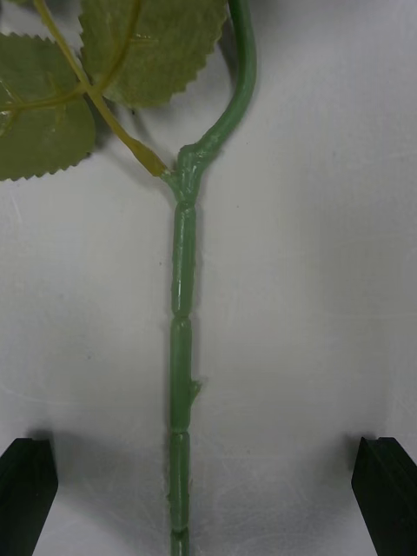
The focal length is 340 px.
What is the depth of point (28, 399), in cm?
10.0
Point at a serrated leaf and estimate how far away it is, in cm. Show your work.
Pixel: (130, 53)
Endpoints: (82, 53), (207, 53)
Span in pixels = 207 - 82 = 125 px
Actual span ≈ 2.8 cm
Depth = focal length * actual span / span in pixels = 340 * 2.8 / 125 = 7.6 cm
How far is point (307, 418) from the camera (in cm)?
10.3
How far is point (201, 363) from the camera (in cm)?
9.9
